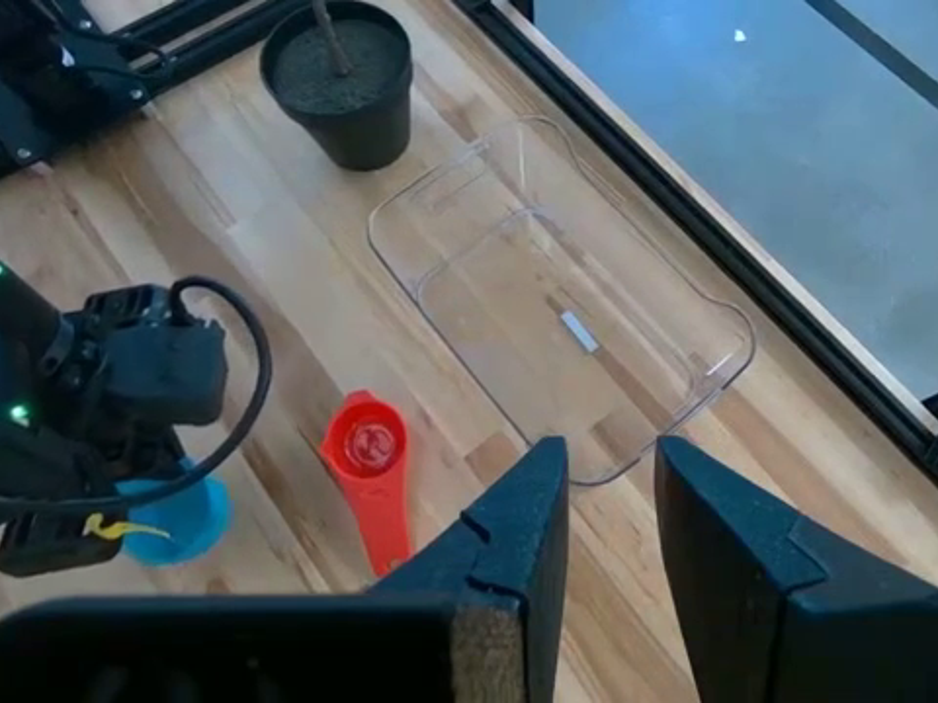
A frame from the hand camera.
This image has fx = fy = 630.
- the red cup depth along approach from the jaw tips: 13.3 inches
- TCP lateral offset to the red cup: left 6.3 inches
